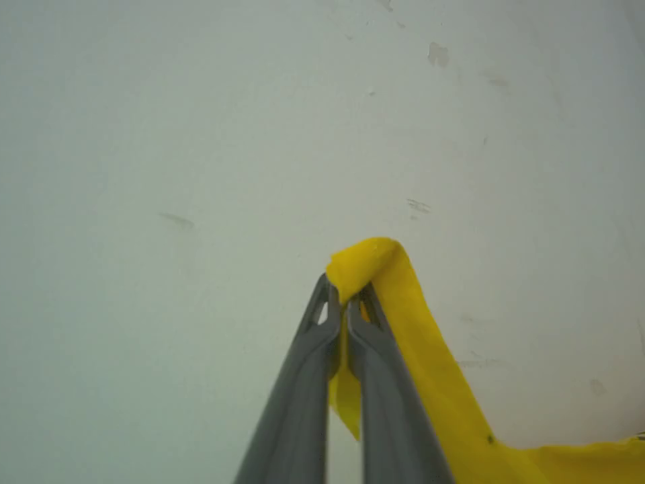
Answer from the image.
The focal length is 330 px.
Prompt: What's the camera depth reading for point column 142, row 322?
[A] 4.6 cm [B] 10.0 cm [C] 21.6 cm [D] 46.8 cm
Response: [C]

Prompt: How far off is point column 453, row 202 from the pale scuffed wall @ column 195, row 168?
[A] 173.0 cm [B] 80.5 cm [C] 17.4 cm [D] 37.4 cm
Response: [C]

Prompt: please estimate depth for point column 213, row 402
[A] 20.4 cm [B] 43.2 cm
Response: [A]

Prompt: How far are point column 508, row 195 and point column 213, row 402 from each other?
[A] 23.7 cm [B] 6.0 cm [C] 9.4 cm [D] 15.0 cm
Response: [A]

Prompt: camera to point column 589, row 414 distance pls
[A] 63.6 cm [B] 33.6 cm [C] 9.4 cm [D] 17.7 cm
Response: [D]

